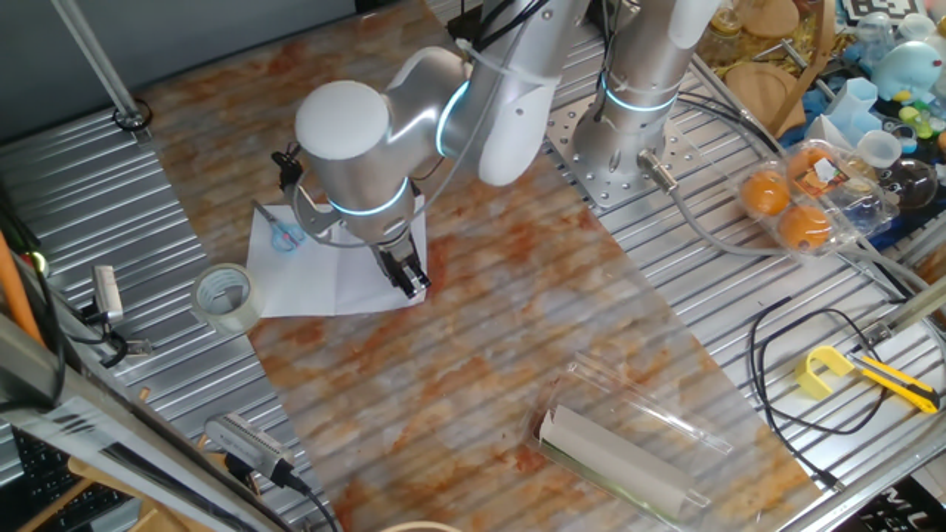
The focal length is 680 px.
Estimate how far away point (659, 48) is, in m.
0.969
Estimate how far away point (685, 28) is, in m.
0.926
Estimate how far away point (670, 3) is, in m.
0.892
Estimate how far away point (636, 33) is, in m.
0.978
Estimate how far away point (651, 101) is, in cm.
106.5
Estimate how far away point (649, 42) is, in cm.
97.0
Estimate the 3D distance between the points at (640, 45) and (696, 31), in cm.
7.8
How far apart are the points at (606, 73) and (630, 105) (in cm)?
6.4
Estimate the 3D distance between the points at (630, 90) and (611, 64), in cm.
5.1
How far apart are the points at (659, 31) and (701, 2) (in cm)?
7.5
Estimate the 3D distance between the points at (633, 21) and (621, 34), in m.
0.036
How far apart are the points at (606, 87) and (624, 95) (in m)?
0.039
